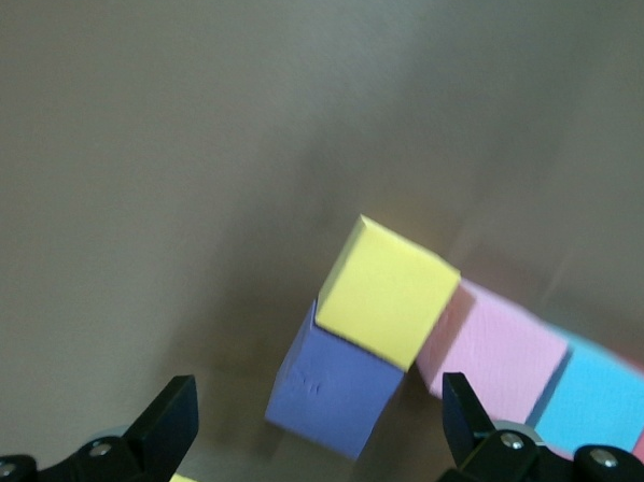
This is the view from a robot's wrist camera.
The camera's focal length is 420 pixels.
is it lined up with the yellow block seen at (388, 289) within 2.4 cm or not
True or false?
False
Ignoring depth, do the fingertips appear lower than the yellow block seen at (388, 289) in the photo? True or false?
True.
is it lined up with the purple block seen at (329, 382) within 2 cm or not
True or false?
False
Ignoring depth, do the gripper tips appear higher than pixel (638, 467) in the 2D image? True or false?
True.
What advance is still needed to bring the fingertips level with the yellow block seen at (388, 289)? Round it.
7 cm more.
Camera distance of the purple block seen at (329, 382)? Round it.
About 24 cm.
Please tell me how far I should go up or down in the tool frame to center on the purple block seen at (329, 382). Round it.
It's 4 cm down in the gripper's frame.
